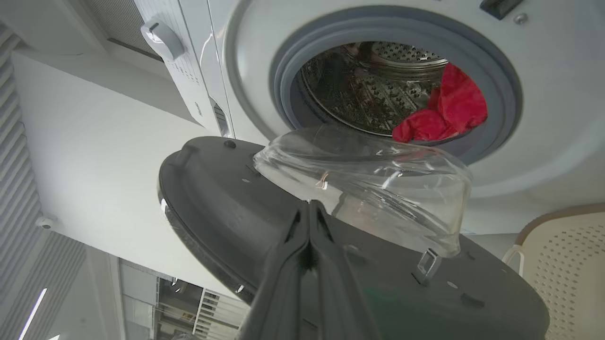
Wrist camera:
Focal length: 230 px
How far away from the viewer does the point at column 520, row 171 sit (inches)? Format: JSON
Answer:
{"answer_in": 11.7}
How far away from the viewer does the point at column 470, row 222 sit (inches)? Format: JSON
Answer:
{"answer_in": 18.3}
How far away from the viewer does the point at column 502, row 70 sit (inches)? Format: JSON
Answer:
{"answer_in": 7.7}
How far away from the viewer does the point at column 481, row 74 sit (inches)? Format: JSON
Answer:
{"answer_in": 8.0}
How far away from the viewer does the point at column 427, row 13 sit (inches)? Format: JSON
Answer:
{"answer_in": 7.1}
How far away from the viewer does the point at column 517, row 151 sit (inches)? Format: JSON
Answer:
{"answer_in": 10.6}
